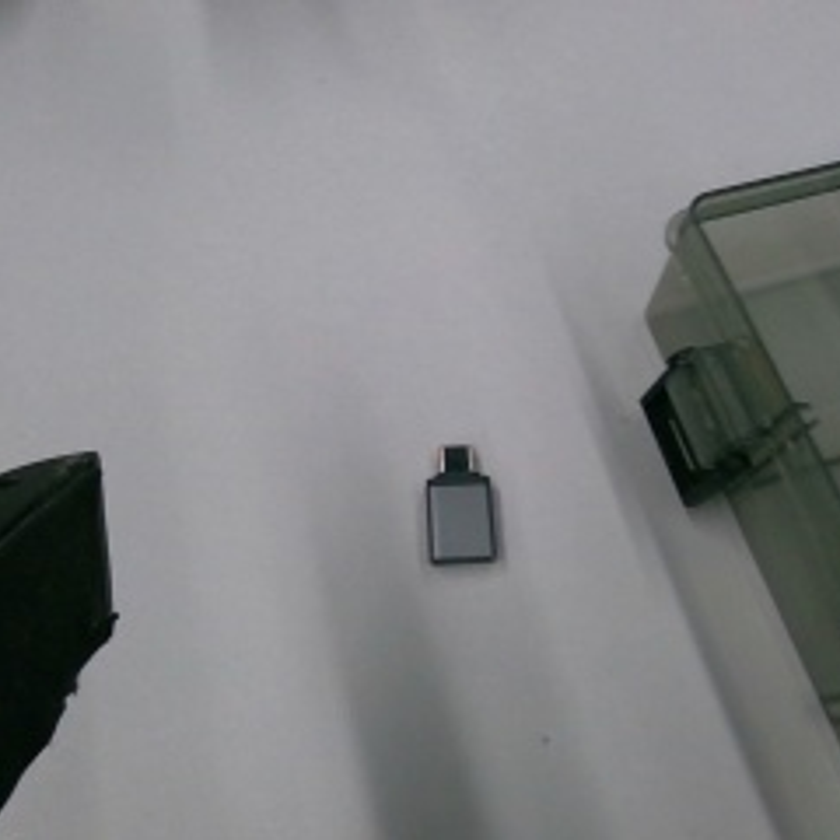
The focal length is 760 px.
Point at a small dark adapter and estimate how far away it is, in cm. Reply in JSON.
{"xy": [460, 505], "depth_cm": 16.5}
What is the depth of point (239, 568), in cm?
16.9
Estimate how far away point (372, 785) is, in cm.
15.1
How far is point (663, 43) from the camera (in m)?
0.226
